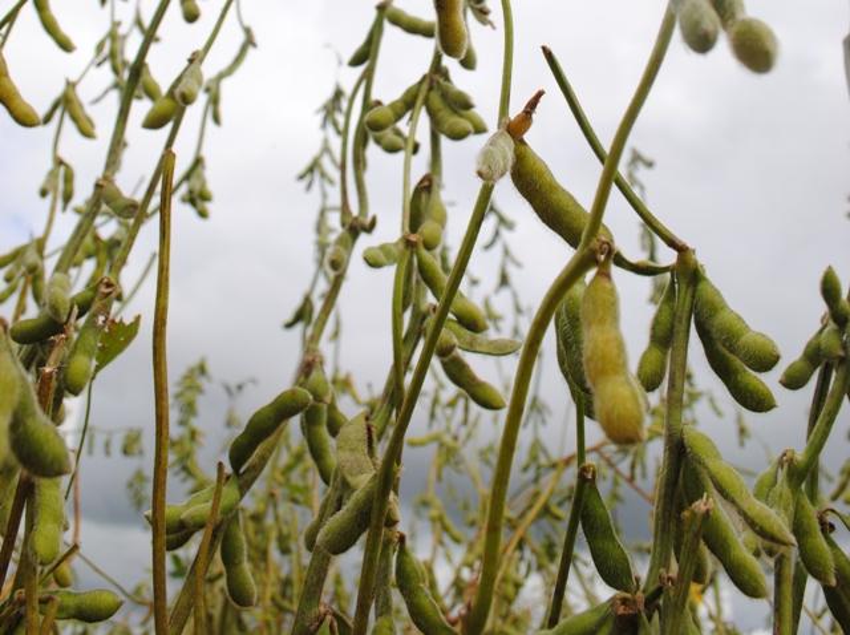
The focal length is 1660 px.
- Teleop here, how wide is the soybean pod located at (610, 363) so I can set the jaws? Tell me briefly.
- About 0.4 inches.
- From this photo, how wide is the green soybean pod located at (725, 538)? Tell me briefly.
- roughly 0.4 inches
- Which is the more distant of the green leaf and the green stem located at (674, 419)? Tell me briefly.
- The green leaf is further away.
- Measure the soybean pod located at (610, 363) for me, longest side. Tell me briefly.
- Somewhere around 1.8 inches.
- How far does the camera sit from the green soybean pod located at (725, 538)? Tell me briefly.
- 19.3 inches from the camera.
